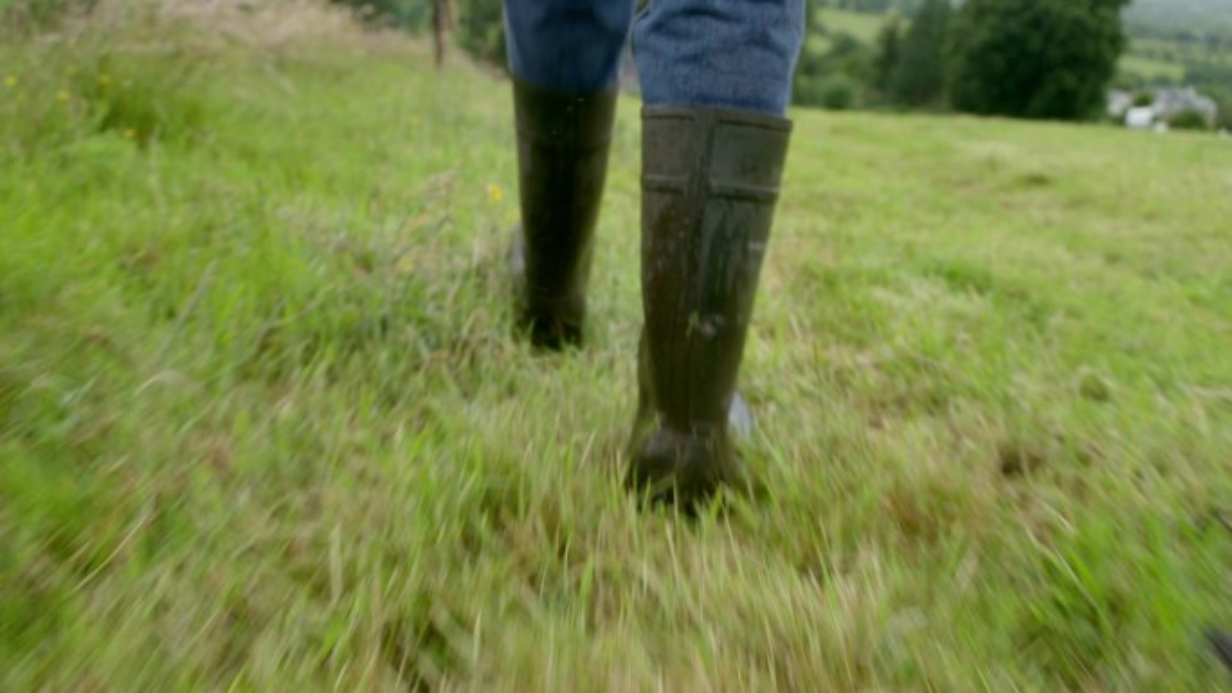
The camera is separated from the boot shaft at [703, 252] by 1003mm.
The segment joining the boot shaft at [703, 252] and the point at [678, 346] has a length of 85mm.
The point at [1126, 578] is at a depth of 980mm.
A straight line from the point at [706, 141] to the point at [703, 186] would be 39mm long.
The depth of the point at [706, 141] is 1002mm.
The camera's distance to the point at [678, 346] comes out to 1005mm.
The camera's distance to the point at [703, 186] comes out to 1002mm.
